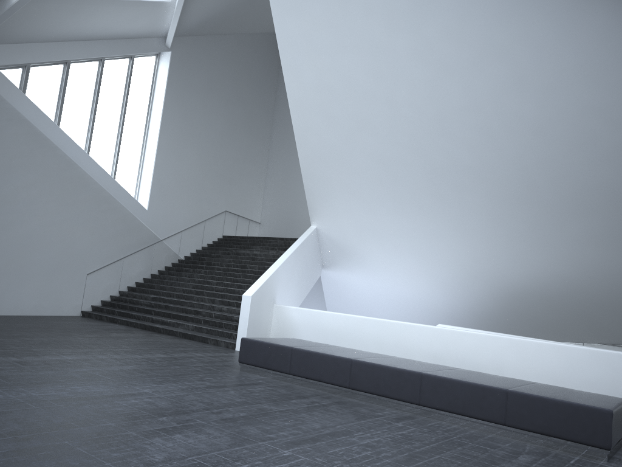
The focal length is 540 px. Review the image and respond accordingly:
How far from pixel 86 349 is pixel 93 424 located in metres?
5.10

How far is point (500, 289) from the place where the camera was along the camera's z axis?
1406cm

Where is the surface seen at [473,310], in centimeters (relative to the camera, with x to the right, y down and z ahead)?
(467, 221, 1547)

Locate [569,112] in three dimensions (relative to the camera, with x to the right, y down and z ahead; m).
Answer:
(4.59, -2.14, 9.56)

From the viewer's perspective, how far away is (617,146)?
371 inches

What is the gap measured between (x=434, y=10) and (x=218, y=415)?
314 inches

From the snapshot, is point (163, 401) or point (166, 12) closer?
point (163, 401)

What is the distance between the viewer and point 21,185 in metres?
14.2

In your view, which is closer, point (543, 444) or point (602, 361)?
point (543, 444)

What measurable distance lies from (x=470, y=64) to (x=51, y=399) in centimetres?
882

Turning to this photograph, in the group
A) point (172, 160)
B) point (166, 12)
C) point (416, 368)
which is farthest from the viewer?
point (172, 160)

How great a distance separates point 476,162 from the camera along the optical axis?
11698 millimetres

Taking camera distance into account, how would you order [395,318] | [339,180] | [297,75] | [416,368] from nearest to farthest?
[416,368], [297,75], [339,180], [395,318]

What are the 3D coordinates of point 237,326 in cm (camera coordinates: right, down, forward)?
(-181, 229, 1331)

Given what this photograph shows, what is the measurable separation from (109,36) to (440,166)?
36.0ft

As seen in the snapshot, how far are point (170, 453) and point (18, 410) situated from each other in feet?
6.10

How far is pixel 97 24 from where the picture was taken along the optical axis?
49.9ft

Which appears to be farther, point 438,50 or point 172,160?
point 172,160

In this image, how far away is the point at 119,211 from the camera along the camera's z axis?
57.9 feet

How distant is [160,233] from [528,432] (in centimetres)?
1566

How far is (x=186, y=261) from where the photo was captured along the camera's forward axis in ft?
67.2

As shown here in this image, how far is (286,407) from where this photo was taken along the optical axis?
270 inches

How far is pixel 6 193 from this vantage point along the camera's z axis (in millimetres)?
13790
